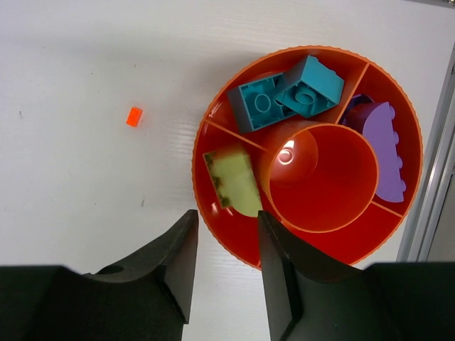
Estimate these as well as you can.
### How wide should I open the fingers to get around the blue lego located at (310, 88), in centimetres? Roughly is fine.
4 centimetres

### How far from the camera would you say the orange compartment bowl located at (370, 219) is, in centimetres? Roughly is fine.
20 centimetres

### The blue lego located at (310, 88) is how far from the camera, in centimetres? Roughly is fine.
18 centimetres

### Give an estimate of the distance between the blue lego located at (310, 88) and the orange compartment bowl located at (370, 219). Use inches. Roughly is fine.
4 inches

